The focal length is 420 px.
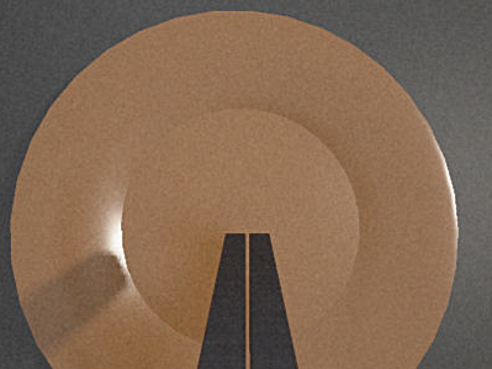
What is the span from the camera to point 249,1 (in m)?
0.192

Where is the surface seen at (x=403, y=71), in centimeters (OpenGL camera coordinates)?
(7.3, 5.2, -19.7)

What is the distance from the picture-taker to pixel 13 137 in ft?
0.567

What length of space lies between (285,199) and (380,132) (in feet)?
0.161

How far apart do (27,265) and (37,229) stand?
14 millimetres

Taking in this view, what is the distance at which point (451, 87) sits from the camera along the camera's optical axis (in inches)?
7.84

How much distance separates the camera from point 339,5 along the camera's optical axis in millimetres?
197

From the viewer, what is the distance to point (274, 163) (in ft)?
0.593

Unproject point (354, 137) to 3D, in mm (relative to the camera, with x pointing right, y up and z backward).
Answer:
(46, 20, -182)

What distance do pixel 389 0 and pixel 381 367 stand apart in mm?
162

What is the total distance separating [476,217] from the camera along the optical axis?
7.63 inches

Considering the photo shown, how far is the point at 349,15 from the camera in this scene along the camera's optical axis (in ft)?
0.646

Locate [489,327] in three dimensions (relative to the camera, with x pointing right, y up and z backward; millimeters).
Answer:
(109, -64, -189)

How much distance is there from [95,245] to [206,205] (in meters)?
0.047

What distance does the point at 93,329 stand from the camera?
158 millimetres

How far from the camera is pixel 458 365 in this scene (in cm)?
18.5
